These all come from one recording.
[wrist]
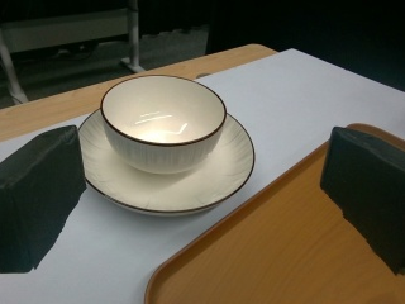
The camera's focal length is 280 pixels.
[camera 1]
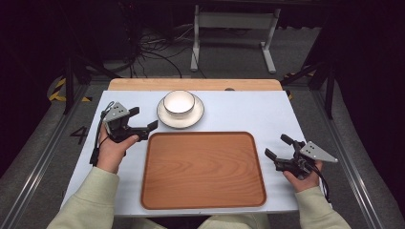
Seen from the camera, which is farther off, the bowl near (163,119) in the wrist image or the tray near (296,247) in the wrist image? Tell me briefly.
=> It would be the bowl.
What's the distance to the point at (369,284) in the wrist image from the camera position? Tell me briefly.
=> That's 0.22m.
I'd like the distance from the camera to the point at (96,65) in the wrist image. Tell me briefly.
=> 1.88m.
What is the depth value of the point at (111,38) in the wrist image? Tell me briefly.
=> Around 2.14m.
